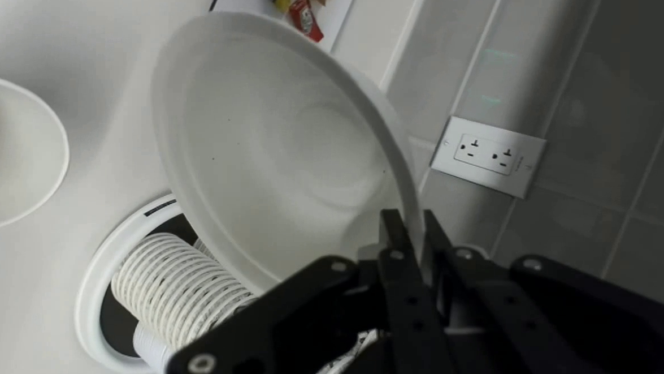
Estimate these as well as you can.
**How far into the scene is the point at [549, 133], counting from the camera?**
0.455m

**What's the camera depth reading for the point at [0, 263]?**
0.347m

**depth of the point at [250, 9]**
0.456m

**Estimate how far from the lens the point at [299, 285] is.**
0.111m

